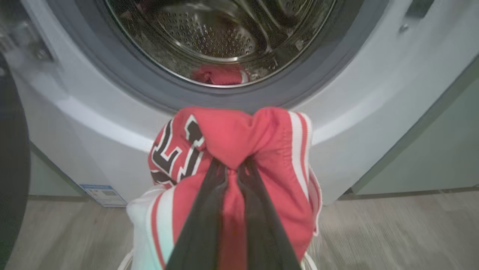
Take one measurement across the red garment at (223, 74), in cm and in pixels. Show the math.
True size ≈ 10.8 cm
Endpoints: (191, 74), (247, 75)
Apparent size = √((247 - 191)² + (75 - 74)²) = 56 px
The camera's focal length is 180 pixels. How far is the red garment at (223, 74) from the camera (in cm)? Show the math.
Distance = focal length × true size / apparent size = 180 × 10.8 / 56 = 34.7 cm
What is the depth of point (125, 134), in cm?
28.1
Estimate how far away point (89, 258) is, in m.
0.408
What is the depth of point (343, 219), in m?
0.497
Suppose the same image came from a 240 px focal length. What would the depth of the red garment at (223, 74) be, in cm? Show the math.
Distance = focal length × true size / apparent size = 240 × 10.8 / 56 = 46.3 cm
